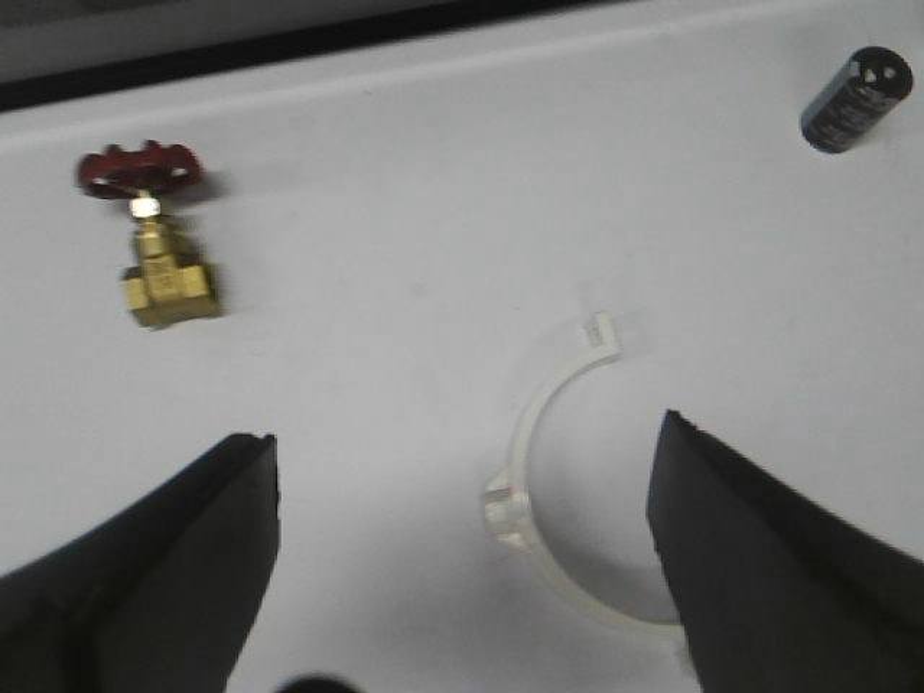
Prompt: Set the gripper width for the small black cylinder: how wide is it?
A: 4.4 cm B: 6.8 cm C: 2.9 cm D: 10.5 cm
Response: C

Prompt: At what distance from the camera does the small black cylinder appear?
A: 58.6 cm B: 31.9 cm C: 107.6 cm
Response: B

